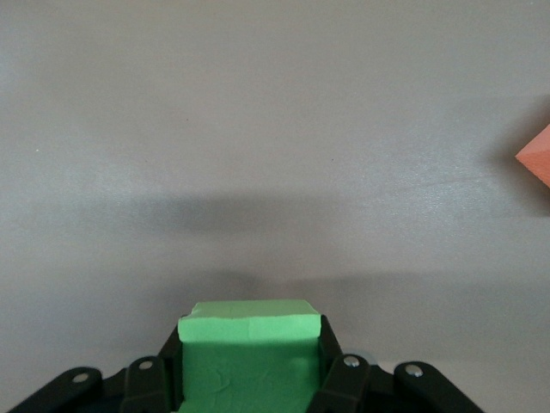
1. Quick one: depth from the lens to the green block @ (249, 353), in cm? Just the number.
12.8
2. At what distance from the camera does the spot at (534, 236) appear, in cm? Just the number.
23.4
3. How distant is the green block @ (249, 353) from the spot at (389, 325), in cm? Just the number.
15.6
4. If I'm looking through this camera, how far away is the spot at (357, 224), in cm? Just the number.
24.9
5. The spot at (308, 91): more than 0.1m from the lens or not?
Yes.
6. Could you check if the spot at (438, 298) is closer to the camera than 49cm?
Yes.
